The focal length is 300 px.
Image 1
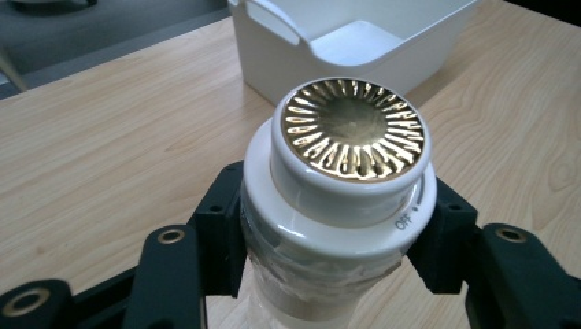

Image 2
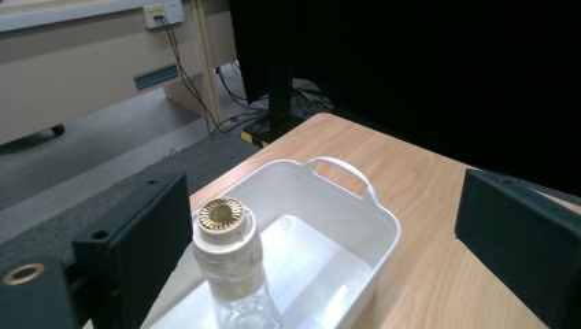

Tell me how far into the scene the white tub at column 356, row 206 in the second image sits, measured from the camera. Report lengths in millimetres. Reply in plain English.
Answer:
Along the camera's viewing axis, the white tub at column 356, row 206 in the second image is 326 mm out.
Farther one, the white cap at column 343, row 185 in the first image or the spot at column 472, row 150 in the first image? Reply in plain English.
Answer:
Seen from the camera, of the white cap at column 343, row 185 in the first image and the spot at column 472, row 150 in the first image the further one is the spot at column 472, row 150 in the first image.
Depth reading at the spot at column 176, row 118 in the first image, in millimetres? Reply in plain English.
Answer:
In camera coordinates, the spot at column 176, row 118 in the first image has a depth of 320 mm.
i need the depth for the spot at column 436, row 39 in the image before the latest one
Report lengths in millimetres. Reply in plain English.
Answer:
The camera sees the spot at column 436, row 39 in the image before the latest one at a depth of 306 mm.
